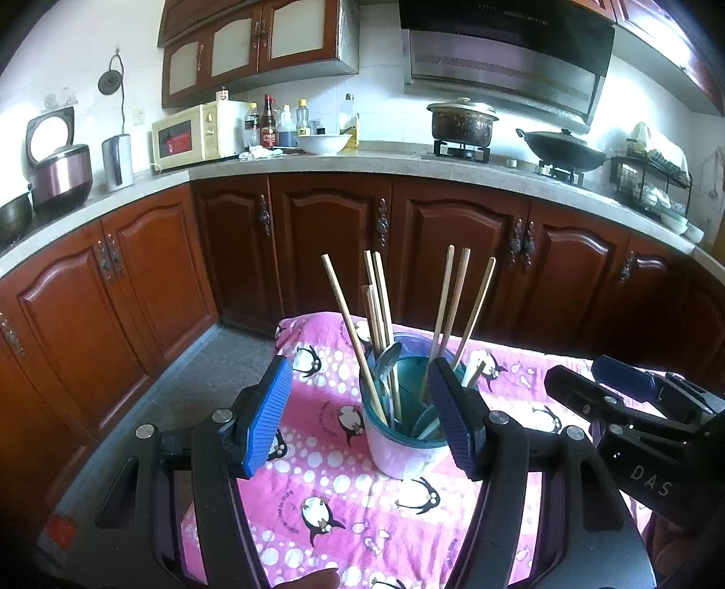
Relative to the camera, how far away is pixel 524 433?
6.7 cm

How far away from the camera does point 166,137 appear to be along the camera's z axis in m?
0.965

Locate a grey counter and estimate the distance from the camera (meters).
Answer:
[363, 161], 0.694 meters

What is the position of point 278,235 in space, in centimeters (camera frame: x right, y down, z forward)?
(-27.0, -20.8, 90.6)

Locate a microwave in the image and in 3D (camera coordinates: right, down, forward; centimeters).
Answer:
(195,136), at (-73.1, -71.7, 94.4)

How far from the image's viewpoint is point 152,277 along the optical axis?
815 millimetres

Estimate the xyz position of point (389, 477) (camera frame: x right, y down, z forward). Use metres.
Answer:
(0.036, 0.209, 0.273)

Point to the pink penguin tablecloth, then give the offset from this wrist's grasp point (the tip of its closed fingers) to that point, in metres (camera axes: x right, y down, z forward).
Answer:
(331, 494), offset (-0.030, 0.183, 0.121)

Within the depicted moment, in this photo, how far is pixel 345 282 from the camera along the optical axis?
3.051 feet

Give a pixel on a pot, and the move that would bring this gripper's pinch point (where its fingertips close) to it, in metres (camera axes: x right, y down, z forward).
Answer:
[462, 120], offset (0.323, -0.580, 0.569)

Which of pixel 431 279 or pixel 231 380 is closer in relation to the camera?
pixel 431 279

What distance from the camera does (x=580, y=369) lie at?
1.087 feet

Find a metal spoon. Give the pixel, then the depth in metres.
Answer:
[386, 360], 0.241 metres

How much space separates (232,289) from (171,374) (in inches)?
18.16

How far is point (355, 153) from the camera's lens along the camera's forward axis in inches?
29.67

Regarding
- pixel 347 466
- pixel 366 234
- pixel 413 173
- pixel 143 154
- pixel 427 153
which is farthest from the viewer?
pixel 143 154

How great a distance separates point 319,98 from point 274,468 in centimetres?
142.4

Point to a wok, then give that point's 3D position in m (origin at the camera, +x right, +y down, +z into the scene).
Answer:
(562, 150), at (0.678, -0.488, 0.649)

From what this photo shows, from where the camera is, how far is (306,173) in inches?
30.21

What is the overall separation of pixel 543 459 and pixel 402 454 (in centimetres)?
18.3

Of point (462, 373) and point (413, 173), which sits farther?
point (413, 173)

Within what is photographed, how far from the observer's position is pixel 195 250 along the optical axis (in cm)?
100.2

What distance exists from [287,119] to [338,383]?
1.094 metres
